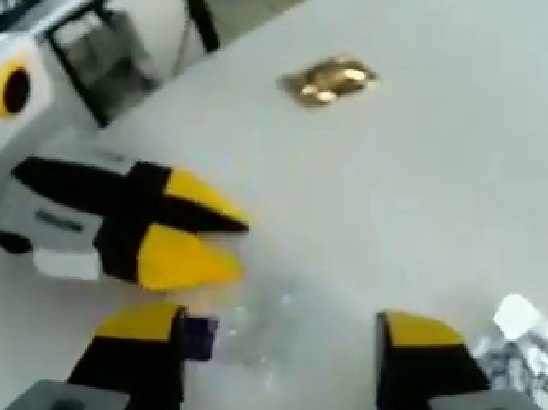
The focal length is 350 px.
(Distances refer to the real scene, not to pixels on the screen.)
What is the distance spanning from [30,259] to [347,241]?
0.728 ft

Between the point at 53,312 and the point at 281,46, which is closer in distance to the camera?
the point at 53,312

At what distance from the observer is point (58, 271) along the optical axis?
0.14m

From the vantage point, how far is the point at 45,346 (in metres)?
0.16

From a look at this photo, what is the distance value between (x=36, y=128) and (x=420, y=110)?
235 millimetres

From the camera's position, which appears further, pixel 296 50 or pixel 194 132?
pixel 296 50

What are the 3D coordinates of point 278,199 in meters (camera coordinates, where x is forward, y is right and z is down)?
(0.194, 0.002, -0.003)

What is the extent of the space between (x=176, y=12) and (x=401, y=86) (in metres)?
1.55

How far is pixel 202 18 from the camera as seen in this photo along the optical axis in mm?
558

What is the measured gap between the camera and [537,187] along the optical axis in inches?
5.78

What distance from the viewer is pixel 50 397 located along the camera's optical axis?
0.176 feet

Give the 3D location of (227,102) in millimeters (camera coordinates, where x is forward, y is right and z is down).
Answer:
(278, -39, -84)

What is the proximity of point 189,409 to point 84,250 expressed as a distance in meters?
0.08

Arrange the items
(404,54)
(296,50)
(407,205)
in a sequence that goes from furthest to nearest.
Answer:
(296,50)
(404,54)
(407,205)

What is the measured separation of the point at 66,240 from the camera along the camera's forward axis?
5.29 inches

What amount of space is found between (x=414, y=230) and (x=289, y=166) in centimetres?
8.5

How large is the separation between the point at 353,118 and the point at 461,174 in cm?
8.4

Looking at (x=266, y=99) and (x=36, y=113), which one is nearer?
(x=36, y=113)

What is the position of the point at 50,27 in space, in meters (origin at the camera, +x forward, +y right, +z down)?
(0.261, -0.227, -0.168)

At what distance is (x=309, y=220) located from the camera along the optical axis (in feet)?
0.59

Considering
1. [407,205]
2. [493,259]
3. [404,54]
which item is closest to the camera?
[493,259]

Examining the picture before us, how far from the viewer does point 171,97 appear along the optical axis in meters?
0.31

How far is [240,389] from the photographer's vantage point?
130 millimetres
